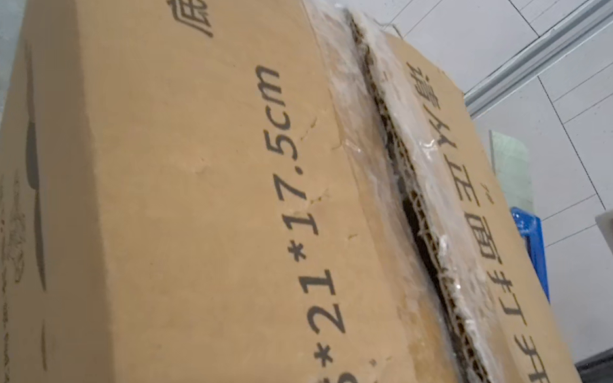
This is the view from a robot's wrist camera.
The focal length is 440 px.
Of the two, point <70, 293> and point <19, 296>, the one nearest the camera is point <70, 293>.
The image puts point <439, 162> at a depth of seven inches.
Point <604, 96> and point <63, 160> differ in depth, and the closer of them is point <63, 160>.
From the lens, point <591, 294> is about twenty-five inches away.
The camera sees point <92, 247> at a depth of three inches.
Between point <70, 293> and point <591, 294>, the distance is twenty-nine inches.
